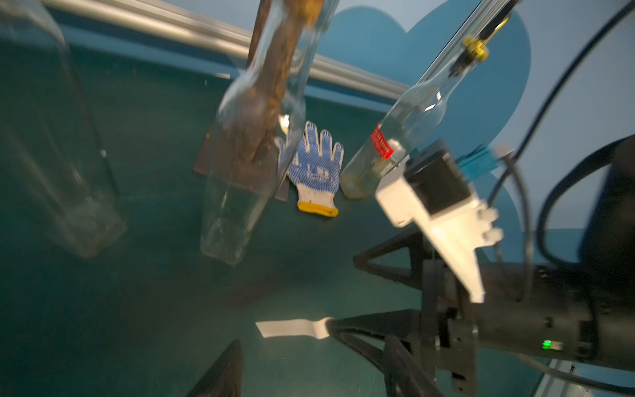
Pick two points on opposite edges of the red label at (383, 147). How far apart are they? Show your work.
Real size ≈ 4.9 cm
Opposite edges: (374, 130), (389, 157)
Size in pixels = √((389 - 374)² + (157 - 130)²) = 31 px
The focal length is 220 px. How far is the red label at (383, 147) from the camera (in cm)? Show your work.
Distance from the camera = focal length · real size / size in pixels = 220 · 4.9 / 31 = 34.8 cm
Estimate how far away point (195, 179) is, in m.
0.306
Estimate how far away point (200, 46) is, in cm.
35.9
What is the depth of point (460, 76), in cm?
26.9
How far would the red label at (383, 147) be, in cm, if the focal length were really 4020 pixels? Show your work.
Distance from the camera = focal length · real size / size in pixels = 4020 · 4.9 / 31 = 635.4 cm
